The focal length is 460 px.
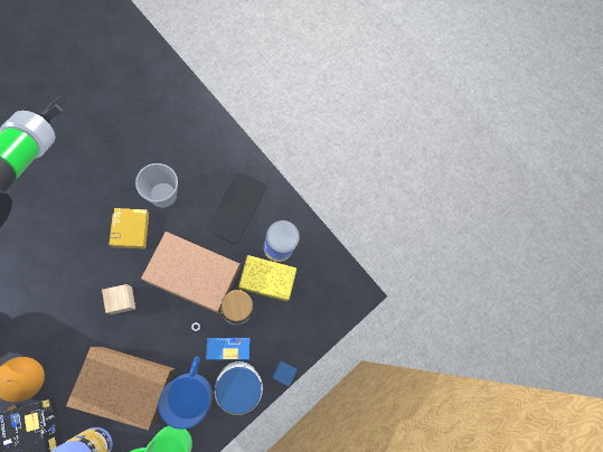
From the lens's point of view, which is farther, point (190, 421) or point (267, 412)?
point (267, 412)

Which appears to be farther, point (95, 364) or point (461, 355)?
point (461, 355)

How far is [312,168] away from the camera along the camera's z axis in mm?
2031

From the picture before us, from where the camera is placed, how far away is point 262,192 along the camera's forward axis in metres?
1.05

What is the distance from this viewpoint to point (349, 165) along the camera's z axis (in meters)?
2.06

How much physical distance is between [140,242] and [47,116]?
1.078ft

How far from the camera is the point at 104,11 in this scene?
1114mm

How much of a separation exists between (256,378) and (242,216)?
0.37m

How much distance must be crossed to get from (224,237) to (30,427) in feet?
1.64

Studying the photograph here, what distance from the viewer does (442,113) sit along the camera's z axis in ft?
7.19

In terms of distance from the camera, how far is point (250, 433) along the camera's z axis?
1.73m

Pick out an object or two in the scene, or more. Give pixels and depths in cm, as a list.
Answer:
- can (281, 241): 90.9 cm
- jar (238, 388): 80.4 cm
- box (227, 348): 79.4 cm

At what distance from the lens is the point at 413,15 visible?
7.567 ft

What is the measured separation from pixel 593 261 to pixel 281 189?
1.77 meters

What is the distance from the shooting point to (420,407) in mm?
1040

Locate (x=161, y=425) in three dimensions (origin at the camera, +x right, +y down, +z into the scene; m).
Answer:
(-0.281, 0.401, 0.909)

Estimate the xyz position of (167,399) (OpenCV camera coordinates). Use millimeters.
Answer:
(-270, 350, 913)

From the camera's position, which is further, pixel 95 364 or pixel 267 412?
pixel 267 412
